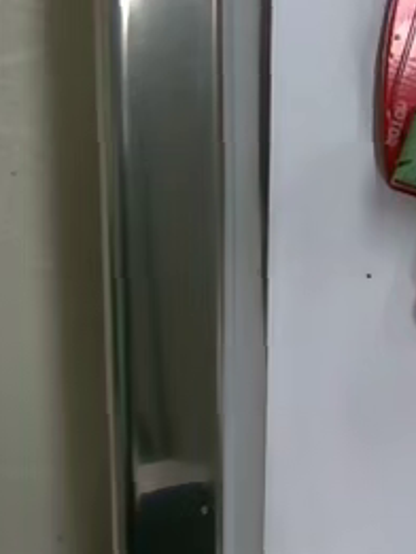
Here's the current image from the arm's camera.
what depth is pixel x=332, y=480 at
[1] 0.125 m
[2] 0.271 m
1
Looking at this photo, what's the depth of pixel x=90, y=308?
[1] 0.210 m
[2] 0.112 m
2
Can you estimate how far pixel x=96, y=489 is from pixel x=73, y=361 (metres)?
0.019 m.
the depth at pixel x=68, y=550?
[1] 0.065 m
[2] 0.115 m
[3] 0.203 m
2
Please tell me the depth of pixel x=73, y=361 as seen from the camera.
[1] 0.179 m
[2] 0.112 m
2
